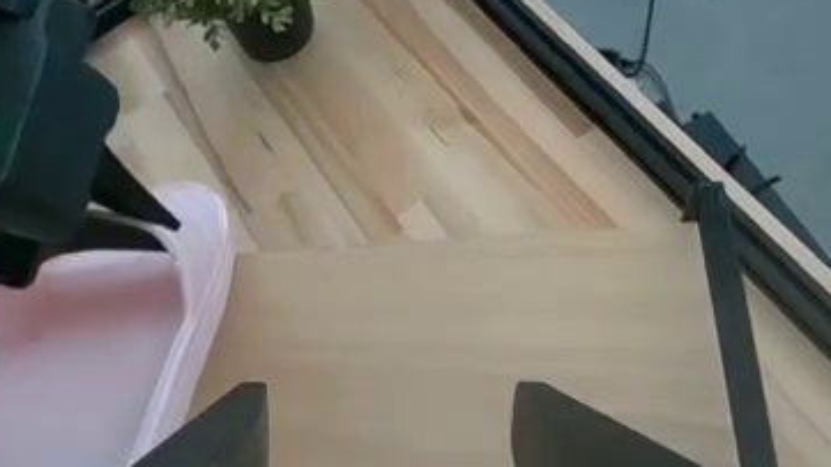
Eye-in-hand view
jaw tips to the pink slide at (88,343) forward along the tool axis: 200 millimetres.
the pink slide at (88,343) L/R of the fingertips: Left.
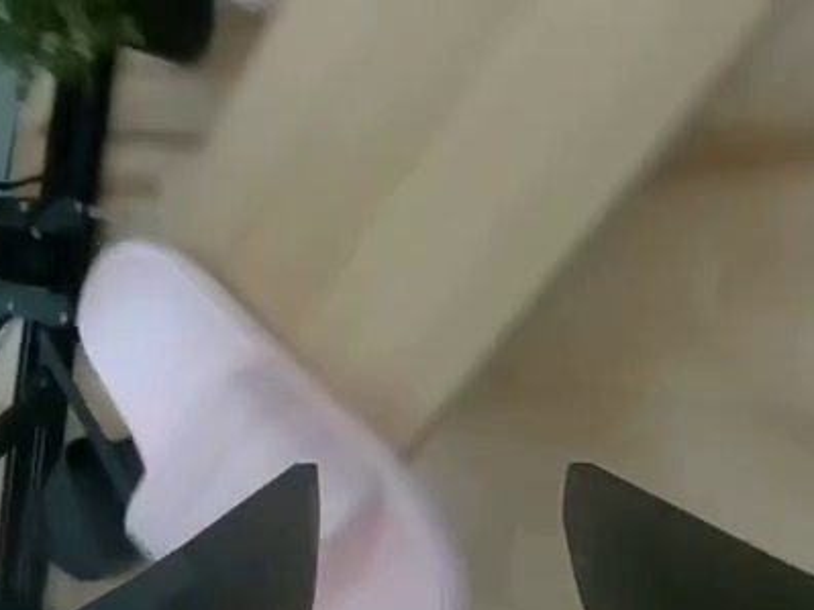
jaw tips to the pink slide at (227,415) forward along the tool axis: 132 millimetres.
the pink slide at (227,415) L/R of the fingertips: Left.
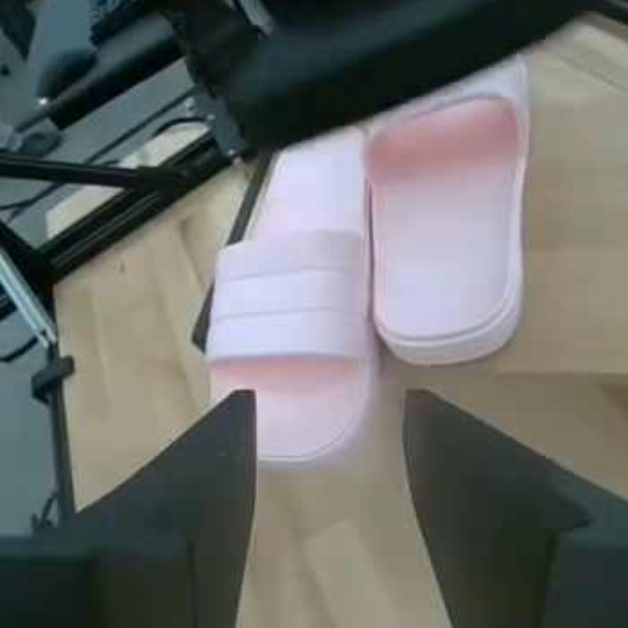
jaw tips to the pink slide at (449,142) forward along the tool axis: 257 millimetres.
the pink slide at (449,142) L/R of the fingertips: Right.
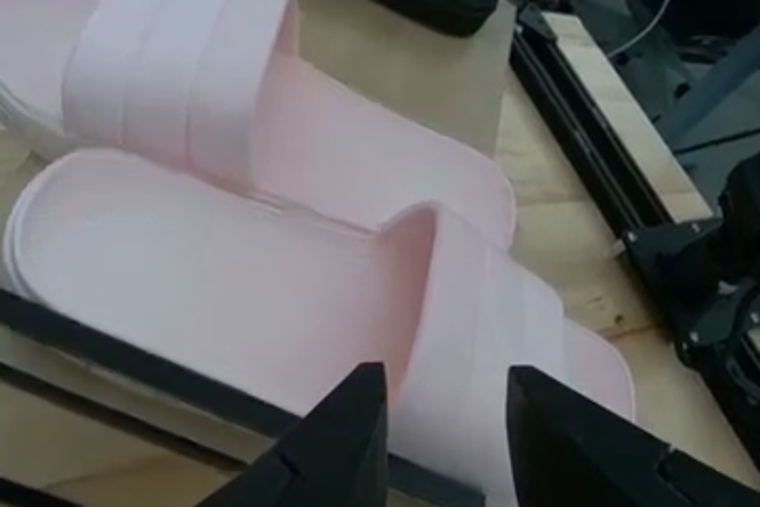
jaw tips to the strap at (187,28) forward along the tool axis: 170 millimetres.
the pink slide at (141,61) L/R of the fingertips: Left.
